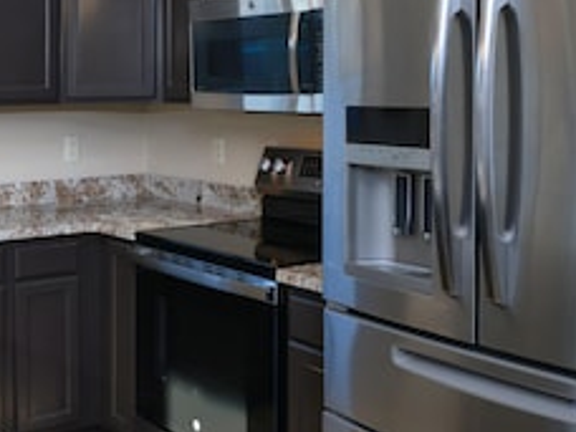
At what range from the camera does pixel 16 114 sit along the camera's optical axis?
380cm

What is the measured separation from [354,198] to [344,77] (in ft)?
1.00

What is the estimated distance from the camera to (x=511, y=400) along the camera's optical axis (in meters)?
1.96

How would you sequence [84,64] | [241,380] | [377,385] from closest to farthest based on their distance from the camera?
[377,385] < [241,380] < [84,64]

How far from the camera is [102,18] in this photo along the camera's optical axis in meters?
3.52

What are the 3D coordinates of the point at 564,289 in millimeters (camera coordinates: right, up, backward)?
(512, -132, -1851)

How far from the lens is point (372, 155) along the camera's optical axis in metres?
2.18

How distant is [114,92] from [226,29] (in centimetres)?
66

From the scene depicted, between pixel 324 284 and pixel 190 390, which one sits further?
pixel 190 390

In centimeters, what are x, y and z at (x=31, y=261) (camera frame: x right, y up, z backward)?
(-99, -18, -326)

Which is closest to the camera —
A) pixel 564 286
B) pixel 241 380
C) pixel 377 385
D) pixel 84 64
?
pixel 564 286

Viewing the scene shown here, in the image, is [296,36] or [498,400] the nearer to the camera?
[498,400]

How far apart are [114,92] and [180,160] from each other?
615 millimetres

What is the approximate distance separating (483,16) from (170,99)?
1.84m

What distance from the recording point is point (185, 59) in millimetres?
3431

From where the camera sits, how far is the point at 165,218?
11.6 ft

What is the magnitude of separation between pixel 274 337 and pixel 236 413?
1.06 ft

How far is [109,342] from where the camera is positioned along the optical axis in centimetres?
342

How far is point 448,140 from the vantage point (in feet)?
6.53

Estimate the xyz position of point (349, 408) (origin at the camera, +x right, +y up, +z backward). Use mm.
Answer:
(136, -469, -2296)

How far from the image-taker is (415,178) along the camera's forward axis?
219cm

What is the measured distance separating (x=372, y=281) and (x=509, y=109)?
540mm
